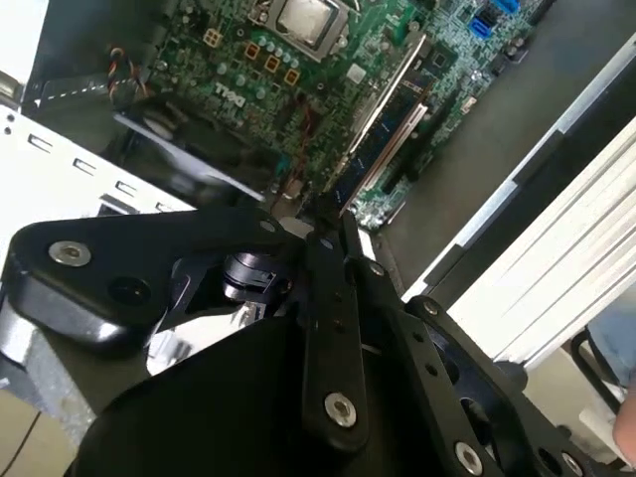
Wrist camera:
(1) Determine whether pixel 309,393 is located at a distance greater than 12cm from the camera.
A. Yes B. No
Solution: B
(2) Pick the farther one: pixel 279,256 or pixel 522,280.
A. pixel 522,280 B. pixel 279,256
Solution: A
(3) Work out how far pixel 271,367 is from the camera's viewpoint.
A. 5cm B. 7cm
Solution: B
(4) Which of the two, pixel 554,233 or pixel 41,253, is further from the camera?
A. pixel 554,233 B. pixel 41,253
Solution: A
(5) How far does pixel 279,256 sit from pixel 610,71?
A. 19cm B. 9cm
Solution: A
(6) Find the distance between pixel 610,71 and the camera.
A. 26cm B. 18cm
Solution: B
